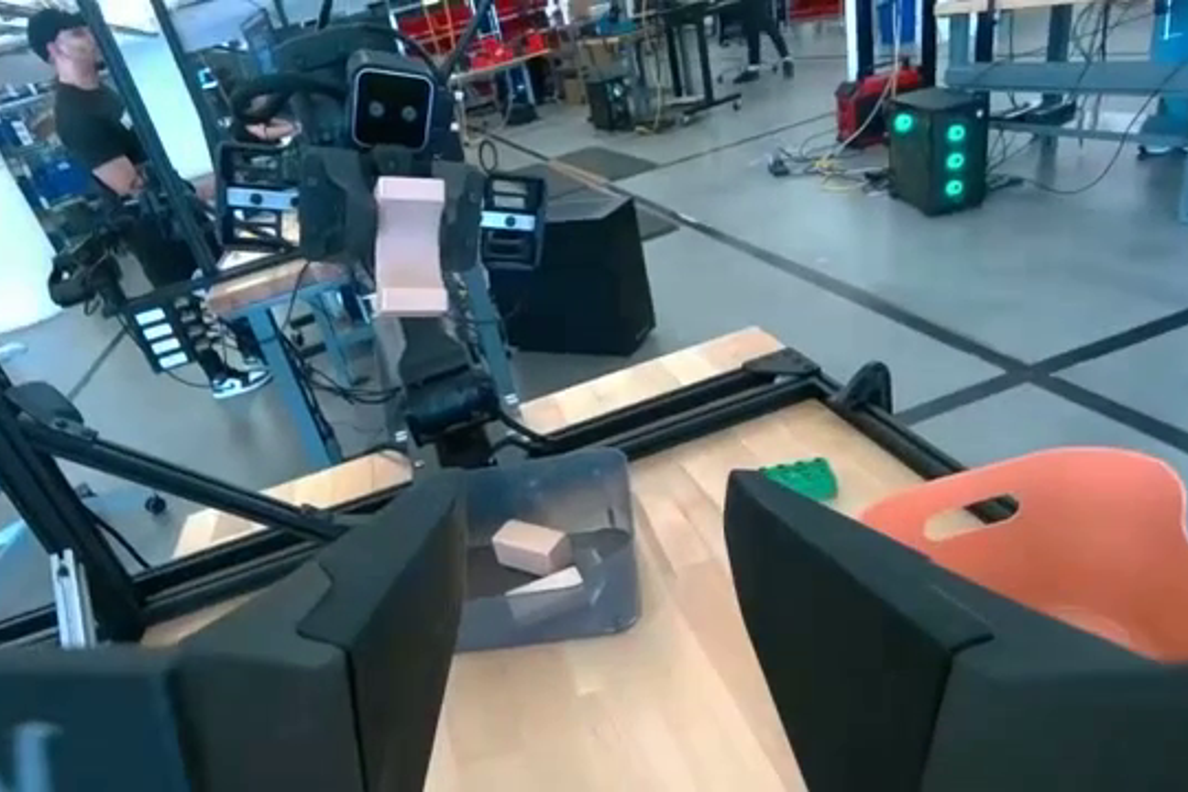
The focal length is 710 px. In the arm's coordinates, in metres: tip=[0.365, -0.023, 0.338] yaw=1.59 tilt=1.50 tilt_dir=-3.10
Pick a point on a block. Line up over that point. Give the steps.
Block: at (412, 243)
Spot straight below the gripper: below the picture
Gap right in the picture ≈ -0.078 m
Gap up in the picture ≈ 0.299 m
Picture right, in the arm's axes = (cos(yaw), sin(yaw)) = (cos(1.59), sin(1.59)) = (-0.019, 1.000)
Picture up, in the arm's axes = (-sin(yaw), cos(yaw)) = (-1.000, -0.019)
Move = gap right × picture right + gap up × picture up = -0.078 × (-0.019, 1.000) + 0.299 × (-1.000, -0.019) = (-0.298, -0.084) m
Target = tip + move = (0.365, -0.023) + (-0.298, -0.084) = (0.067, -0.107) m
Distance to move = √((-0.298)² + (-0.084)²) = 0.310 m
Lined up already (within 0.02 m)? 0.310 ≥ 0.02, so no
